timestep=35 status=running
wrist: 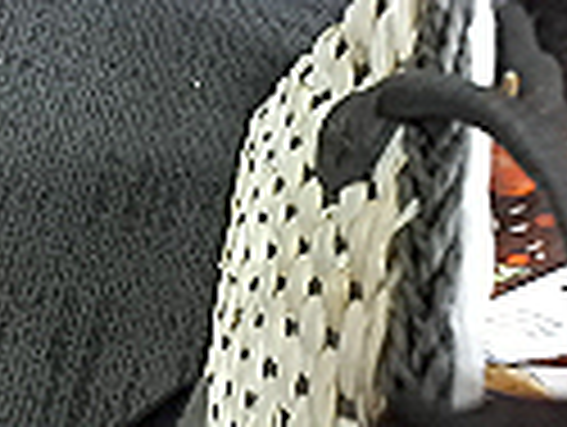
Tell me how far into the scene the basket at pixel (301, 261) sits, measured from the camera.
roughly 15.0cm
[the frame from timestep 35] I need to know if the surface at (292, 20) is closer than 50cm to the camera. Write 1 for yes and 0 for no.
1
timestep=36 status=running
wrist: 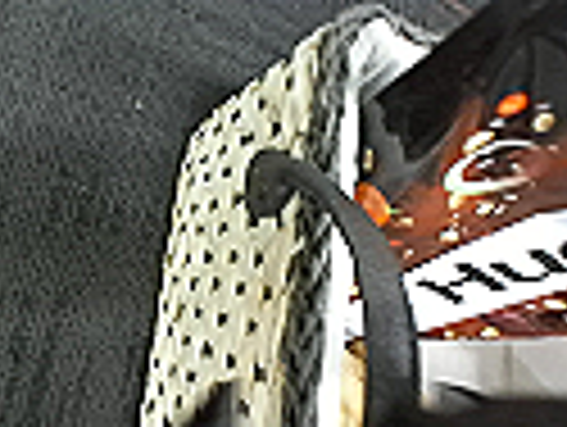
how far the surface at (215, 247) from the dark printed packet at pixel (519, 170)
roughly 14.2cm
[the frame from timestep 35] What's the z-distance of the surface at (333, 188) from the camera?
roughly 13.7cm
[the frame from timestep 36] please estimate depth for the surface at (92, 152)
roughly 26.8cm
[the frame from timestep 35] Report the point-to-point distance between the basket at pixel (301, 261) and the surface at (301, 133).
roughly 5.8cm
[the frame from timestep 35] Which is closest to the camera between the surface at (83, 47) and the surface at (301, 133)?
the surface at (301, 133)
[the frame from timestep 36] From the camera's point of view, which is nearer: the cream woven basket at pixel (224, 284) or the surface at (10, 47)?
the cream woven basket at pixel (224, 284)
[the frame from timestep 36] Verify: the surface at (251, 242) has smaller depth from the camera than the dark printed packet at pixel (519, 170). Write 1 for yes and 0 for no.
0
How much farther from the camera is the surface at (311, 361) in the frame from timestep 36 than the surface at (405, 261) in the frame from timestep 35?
4.6cm
